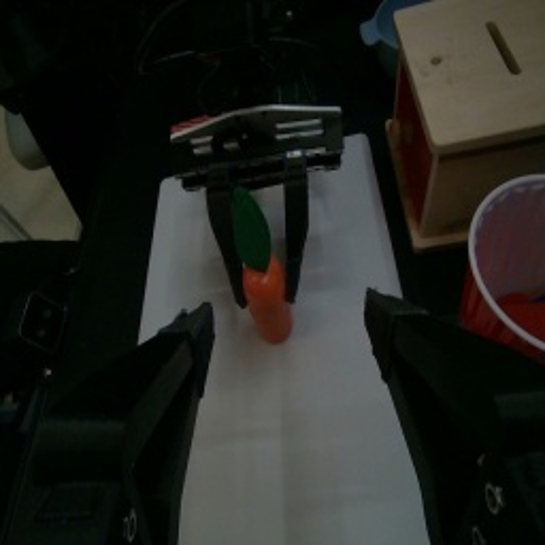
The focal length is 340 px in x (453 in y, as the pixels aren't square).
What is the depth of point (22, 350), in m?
0.335
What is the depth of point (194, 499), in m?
0.267
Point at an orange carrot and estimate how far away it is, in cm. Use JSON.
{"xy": [265, 292], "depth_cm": 26.3}
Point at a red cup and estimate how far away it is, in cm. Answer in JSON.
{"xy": [505, 245], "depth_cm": 24.2}
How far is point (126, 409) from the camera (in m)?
0.066
